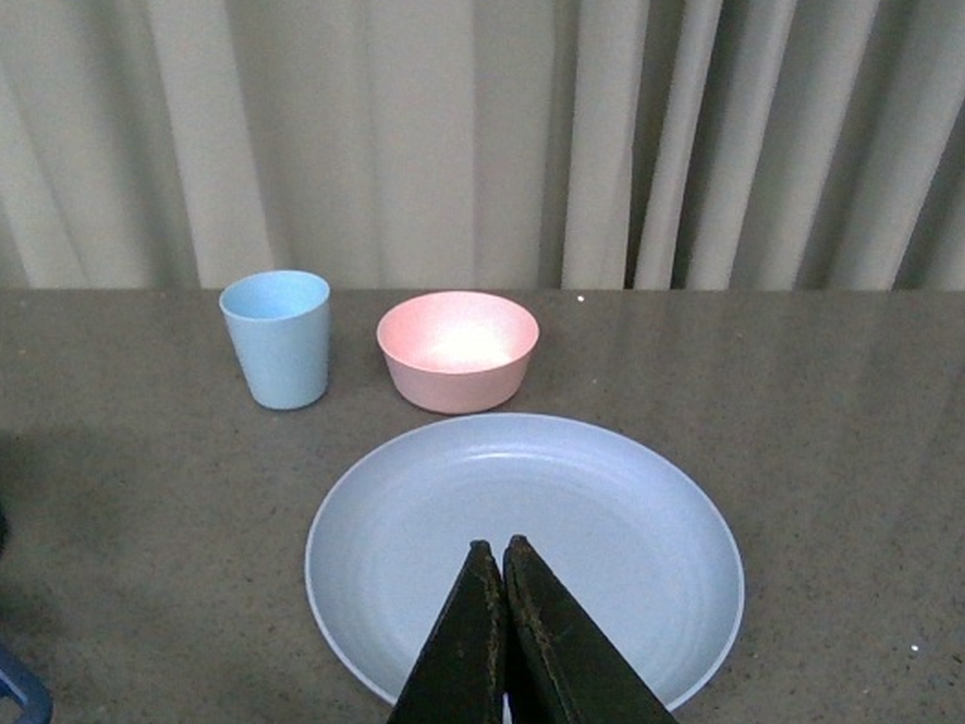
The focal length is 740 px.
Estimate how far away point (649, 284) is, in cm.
69.2
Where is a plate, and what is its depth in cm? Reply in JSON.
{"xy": [632, 537], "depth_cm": 41.3}
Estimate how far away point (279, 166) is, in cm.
64.7
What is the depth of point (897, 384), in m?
0.558
